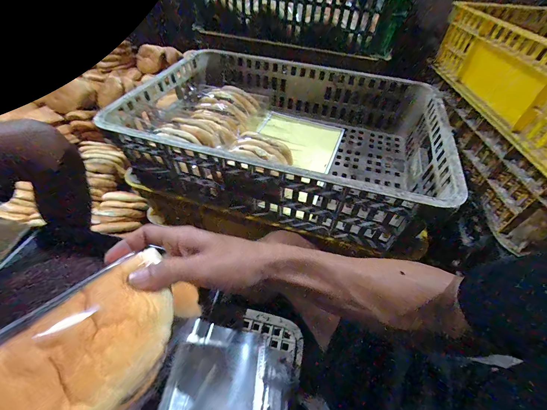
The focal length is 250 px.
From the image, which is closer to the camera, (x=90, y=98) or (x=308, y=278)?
(x=308, y=278)

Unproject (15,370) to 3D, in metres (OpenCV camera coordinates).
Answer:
(-0.154, 0.099, 0.149)

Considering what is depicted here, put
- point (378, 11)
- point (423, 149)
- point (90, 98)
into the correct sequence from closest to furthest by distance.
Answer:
1. point (423, 149)
2. point (378, 11)
3. point (90, 98)

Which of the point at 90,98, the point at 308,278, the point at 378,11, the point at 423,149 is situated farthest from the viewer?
the point at 90,98

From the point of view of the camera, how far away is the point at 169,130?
0.503 meters

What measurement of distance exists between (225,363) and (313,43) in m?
0.809

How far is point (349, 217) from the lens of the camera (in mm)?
406

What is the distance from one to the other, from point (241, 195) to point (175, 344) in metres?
0.263

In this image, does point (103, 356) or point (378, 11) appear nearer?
point (103, 356)

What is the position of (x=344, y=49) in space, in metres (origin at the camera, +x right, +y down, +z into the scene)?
(0.201, -0.443, 0.706)

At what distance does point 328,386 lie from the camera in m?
0.417

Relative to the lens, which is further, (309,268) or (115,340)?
(309,268)

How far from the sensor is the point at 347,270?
0.259 metres

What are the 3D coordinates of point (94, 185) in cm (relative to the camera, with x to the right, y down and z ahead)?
(-64.1, -7.2, 89.3)

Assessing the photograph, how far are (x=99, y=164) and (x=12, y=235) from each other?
478mm

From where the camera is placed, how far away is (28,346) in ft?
0.515

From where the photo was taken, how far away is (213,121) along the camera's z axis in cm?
55.7

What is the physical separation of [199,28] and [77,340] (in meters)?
0.877

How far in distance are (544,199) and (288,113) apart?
56.2cm

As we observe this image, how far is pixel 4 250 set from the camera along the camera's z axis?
0.495m

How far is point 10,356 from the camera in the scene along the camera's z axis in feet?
0.499

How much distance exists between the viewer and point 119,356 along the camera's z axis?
0.166 m

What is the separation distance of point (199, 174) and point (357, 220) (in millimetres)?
287
